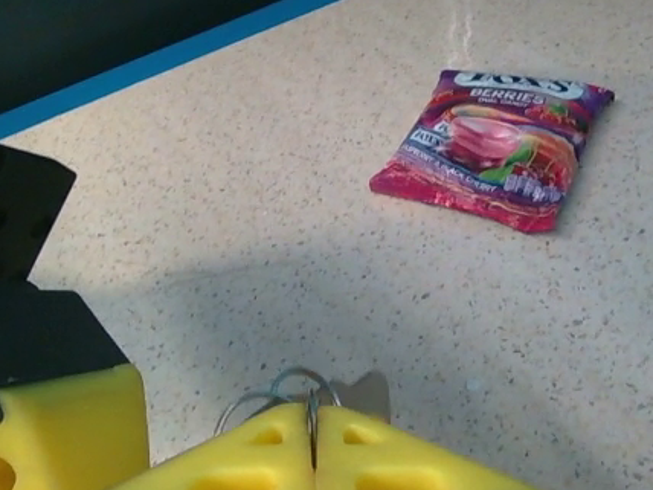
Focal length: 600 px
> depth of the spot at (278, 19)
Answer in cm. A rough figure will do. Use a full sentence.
The camera sees the spot at (278, 19) at a depth of 67 cm.
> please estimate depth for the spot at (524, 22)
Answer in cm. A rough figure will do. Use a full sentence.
Seen from the camera, the spot at (524, 22) lies at a depth of 57 cm.
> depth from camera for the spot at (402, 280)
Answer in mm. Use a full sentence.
The spot at (402, 280) lies at roughly 376 mm from the camera.
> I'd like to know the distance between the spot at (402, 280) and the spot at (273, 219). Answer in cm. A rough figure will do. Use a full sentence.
A string stretched from the spot at (402, 280) to the spot at (273, 219) would measure 11 cm.
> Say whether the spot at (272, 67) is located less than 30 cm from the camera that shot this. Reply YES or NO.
NO
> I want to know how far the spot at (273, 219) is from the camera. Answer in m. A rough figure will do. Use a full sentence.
The range from the camera to the spot at (273, 219) is 0.43 m.
